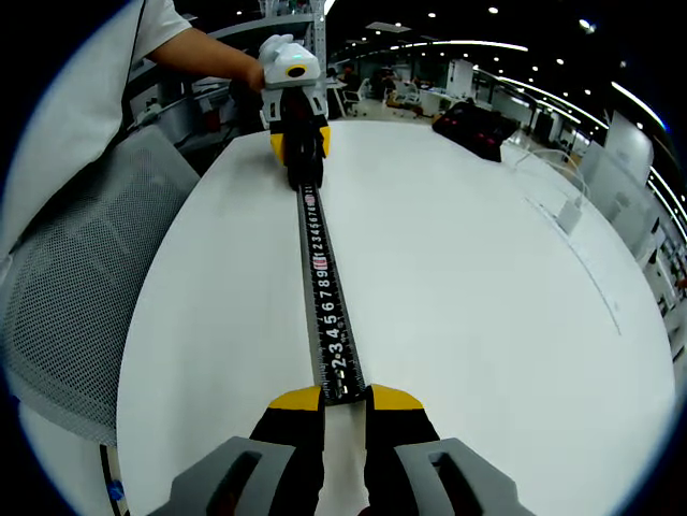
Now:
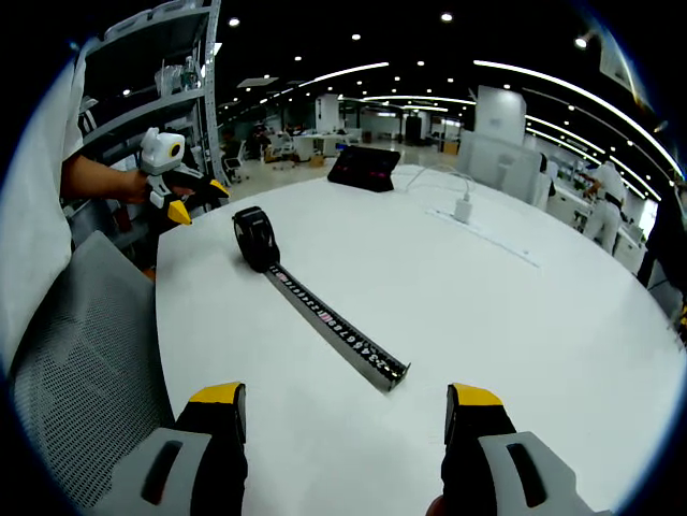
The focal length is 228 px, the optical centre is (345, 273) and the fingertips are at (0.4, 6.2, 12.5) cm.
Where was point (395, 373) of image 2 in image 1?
[346, 389]
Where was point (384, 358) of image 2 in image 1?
[348, 358]
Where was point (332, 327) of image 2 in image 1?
[317, 279]
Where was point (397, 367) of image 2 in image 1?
[354, 382]
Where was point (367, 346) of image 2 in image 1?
[340, 328]
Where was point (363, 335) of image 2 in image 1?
[345, 311]
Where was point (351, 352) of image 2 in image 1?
[316, 323]
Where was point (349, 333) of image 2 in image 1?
[331, 298]
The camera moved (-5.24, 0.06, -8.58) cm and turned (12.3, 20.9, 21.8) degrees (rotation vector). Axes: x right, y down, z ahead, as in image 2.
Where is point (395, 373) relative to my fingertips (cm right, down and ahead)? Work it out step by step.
Same point in image 1: (346, 389)
Lens distortion: small
With the camera's turn undone = (346, 389) rotated by (-12.3, -20.9, -21.8) degrees = (318, 470)
Parallax in y = 470 − 373 = 97 px
Pixels from centre = 470 − 273 = 197 px
Depth = (focal length × move down − pixels from centre × move ahead) ÷ parallax = (228 × 0.06 − 197 × (-8.58)) ÷ 97 = (13.68 − (-1690.26)) ÷ 97 = 1703.94 ÷ 97 = 17.6 cm
Right of the camera ≈ 4.2 cm
Down from the camera ≈ 8.4 cm
From the fingertips = (right, down, depth) − fingertips = (4.2, 8.4, 17.6) − (0.4, 6.2, 12.5) = (3.8, 2.2, 5.1) cm
Between the fingers? no
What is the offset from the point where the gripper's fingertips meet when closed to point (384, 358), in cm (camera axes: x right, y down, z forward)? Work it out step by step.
Same point in image 1: (348, 358)
Lens distortion: small
With the camera's turn undone = (348, 358) rotated by (-12.3, -20.9, -21.8) degrees = (307, 432)
Parallax in x = 307 − 384 = -77 px
Pixels from centre = 307 − 345 = -38 px
Depth = (focal length × move right − pixels from centre × move ahead) ÷ parallax = (228 × (-5.24) − (-38) × (-8.58)) ÷ (-77) = (-1194.72 − 326.04) ÷ (-77) = -1520.76 ÷ (-77) = 19.8 cm
Right of the camera ≈ 3.6 cm
Down from the camera ≈ 7.8 cm
From the fingertips = (right, down, depth) − fingertips = (3.6, 7.8, 19.8) − (0.4, 6.2, 12.5) = (3.2, 1.6, 7.3) cm
Between the fingers? no
